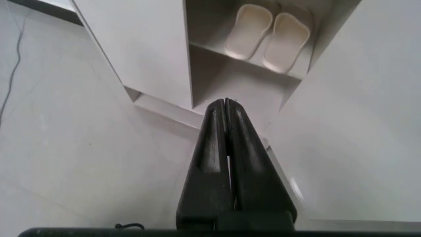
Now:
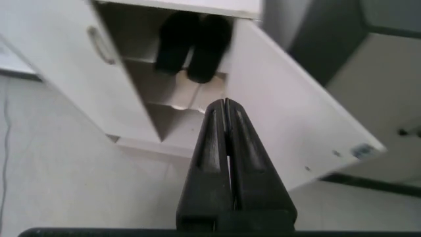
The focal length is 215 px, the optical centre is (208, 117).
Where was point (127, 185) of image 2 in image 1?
[138, 155]
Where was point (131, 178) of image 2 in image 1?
[144, 148]
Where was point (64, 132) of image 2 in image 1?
[77, 80]
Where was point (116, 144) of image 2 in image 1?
[134, 103]
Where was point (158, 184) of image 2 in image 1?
[176, 161]
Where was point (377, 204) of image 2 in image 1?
out of view
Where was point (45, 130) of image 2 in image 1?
[57, 74]
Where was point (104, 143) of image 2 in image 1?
[120, 101]
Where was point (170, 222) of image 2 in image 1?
hidden
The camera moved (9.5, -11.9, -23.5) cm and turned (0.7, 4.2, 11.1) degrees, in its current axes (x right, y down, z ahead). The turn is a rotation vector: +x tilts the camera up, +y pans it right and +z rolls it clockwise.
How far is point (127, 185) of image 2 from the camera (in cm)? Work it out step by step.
Match in image 1: (138, 155)
Lens distortion: small
With the camera's turn undone = (138, 155) rotated by (-0.7, -4.2, -11.1) degrees = (129, 173)
Disparity in y = 173 - 185 = -12 px
Pixels from centre = 173 - 117 = 56 px
Depth = (focal length * move down - pixels from centre * move ahead) / disparity = (215 * (-11.9) - 56 * (-23.5)) / (-12) = (-2558.5 - (-1316)) / (-12) = -1242.5 / (-12) = 103.5 cm
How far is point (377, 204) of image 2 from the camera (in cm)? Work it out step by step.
Match in image 1: out of view, so can't triangulate
Depth: about 101.2 cm
